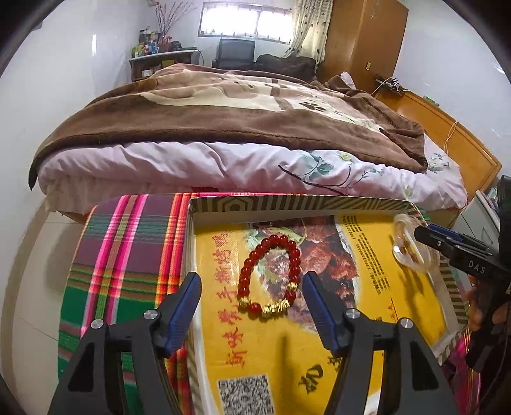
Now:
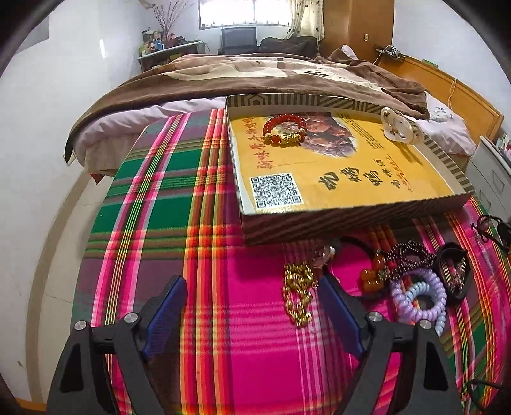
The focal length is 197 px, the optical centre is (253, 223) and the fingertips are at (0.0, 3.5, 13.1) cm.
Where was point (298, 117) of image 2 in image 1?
[292, 238]
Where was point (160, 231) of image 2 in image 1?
out of view
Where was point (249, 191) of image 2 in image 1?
[216, 399]
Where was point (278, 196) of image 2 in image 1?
[249, 407]
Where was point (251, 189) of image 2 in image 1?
[219, 397]
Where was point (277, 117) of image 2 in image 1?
[262, 246]
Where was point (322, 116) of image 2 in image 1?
[323, 226]
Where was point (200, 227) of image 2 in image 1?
out of view
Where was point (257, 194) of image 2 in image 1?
[225, 404]
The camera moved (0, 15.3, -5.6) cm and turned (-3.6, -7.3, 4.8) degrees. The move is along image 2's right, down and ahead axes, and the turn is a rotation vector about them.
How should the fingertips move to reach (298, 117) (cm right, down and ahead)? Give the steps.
Match in image 1: (292, 238)
Lens distortion: too large to triangulate
Estimated depth ≈ 24.3 cm
Right of the camera ≈ 6.4 cm
Down from the camera ≈ -15.0 cm
From the fingertips = (right, down, depth) - fingertips = (6.4, -15.0, 24.3) - (0.0, 3.5, 13.1) = (6.4, -18.5, 11.2) cm
Is that point where the fingertips would close? no
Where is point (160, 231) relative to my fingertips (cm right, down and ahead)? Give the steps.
Match in image 1: out of view, so can't triangulate
Estimated depth ≈ 14.4 cm
Right of the camera ≈ -7.4 cm
Down from the camera ≈ 0.7 cm
From the fingertips = (right, down, depth) - fingertips = (-7.4, 0.7, 14.4) - (0.0, 3.5, 13.1) = (-7.4, -2.8, 1.3) cm
Is that point where the fingertips would close? no
